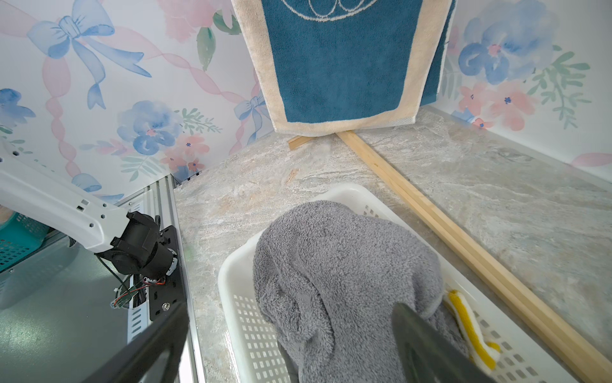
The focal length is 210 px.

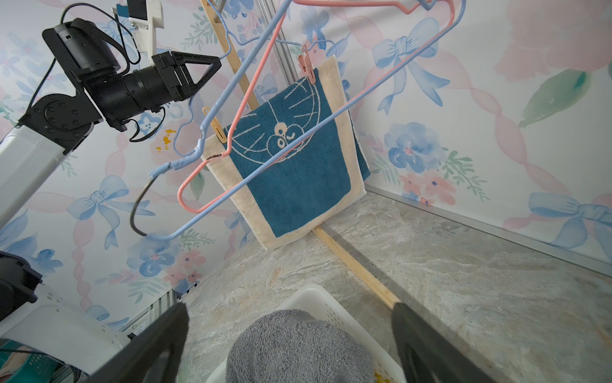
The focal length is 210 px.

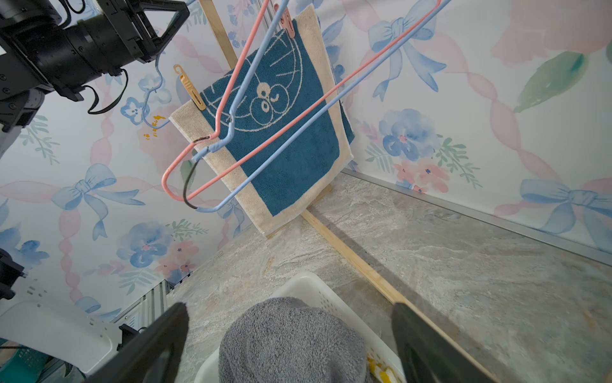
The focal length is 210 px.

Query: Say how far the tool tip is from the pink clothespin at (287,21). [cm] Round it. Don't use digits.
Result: Forty-five centimetres.
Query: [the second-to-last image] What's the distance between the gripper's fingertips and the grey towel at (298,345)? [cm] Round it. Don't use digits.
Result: Twenty-three centimetres.
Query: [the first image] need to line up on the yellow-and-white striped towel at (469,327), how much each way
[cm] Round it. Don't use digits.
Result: Seventeen centimetres to the right / twelve centimetres down.
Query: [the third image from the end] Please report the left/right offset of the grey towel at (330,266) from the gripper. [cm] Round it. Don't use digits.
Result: Four centimetres to the right.
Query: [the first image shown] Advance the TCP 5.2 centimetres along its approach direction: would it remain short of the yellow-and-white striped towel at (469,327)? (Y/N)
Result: Y.
